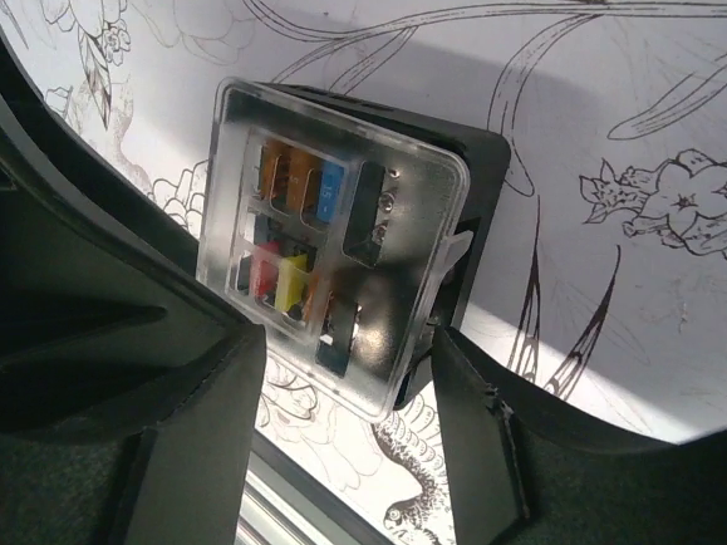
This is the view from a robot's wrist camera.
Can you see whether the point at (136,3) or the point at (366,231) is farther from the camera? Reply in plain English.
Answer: The point at (136,3) is deeper.
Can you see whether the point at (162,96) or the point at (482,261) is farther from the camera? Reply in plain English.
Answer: The point at (162,96) is deeper.
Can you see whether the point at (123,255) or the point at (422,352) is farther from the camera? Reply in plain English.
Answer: The point at (422,352) is deeper.
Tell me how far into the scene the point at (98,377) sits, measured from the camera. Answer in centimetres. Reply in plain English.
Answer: Roughly 12.9 centimeters.
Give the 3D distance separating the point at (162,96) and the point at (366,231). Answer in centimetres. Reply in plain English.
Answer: About 15.1 centimeters, straight-line.
